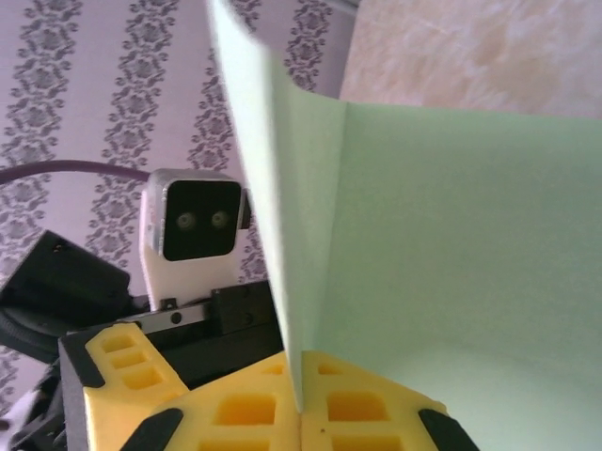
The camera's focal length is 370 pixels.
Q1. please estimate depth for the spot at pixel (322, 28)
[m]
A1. 0.670

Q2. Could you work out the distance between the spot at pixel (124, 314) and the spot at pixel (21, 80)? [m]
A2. 0.519

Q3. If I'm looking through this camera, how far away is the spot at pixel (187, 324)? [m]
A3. 0.180

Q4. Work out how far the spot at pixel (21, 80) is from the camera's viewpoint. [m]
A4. 0.538

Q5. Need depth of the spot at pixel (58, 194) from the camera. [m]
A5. 0.574

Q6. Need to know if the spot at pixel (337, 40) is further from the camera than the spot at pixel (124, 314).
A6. yep

